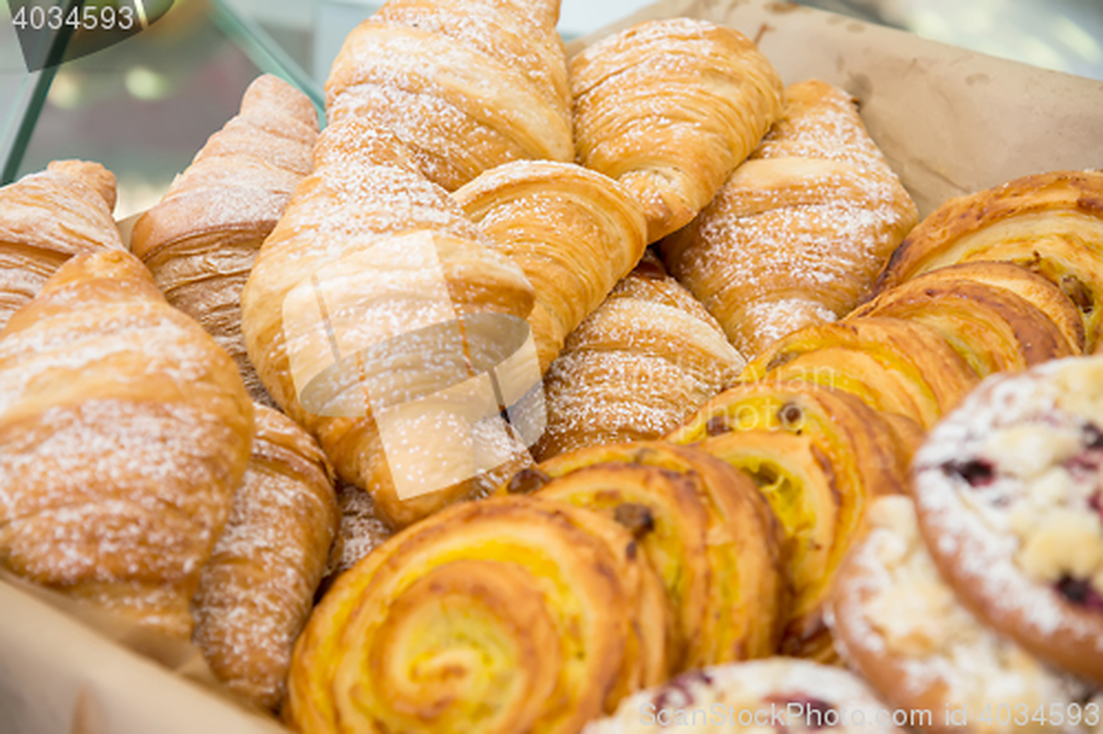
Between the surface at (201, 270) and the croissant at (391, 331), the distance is 12 centimetres.
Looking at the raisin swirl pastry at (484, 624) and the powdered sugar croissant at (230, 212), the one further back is the powdered sugar croissant.
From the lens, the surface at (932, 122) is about 54 centimetres away.
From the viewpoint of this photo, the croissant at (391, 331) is 36 centimetres away.
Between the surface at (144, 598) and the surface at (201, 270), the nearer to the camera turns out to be the surface at (144, 598).
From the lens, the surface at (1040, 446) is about 24 centimetres away.
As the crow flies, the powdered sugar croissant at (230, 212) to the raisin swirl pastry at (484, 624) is 23 centimetres.
